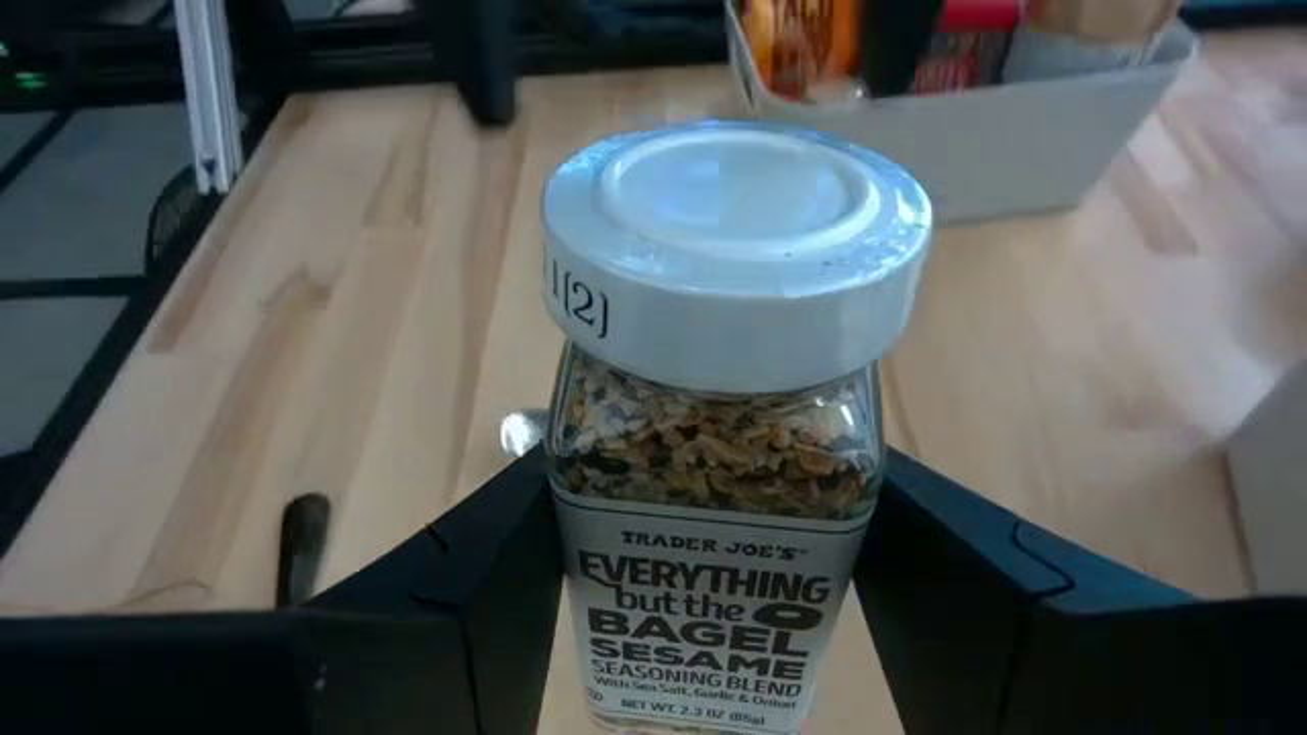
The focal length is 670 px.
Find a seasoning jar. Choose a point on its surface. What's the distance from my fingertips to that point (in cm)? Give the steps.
Where the fingertips would meet: at (715, 475), depth ≈ 10.9 cm
Seasoning jar: at (738, 231), depth ≈ 6.8 cm
Forward = object depth - fingertip depth = 6.8 - 10.9 = -4.1 cm
Right of the fingertips ≈ -0.2 cm
Down from the fingertips ≈ -3.2 cm
Straight-line distance = sqrt(forward^2 + right^2 + down^2) = sqrt((-4.1)^2 + (-0.2)^2 + (-3.2)^2) = 5.2 cm
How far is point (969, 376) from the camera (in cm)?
28.9
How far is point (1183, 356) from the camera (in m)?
0.287
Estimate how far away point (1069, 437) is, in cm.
26.7
